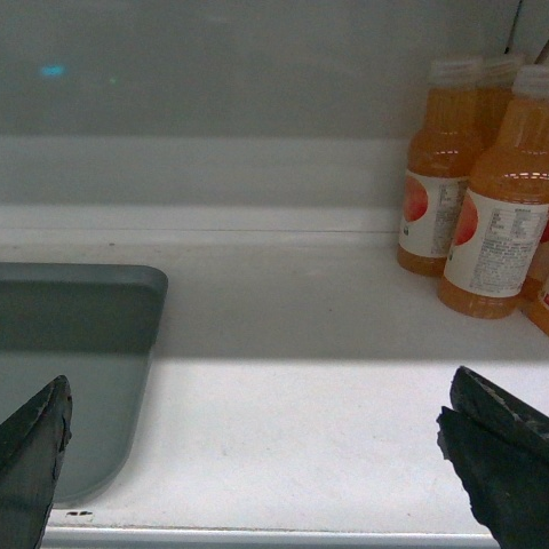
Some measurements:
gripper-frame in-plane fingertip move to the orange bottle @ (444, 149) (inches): right by 7.4; down by 1.2
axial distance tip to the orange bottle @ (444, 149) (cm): 33.5
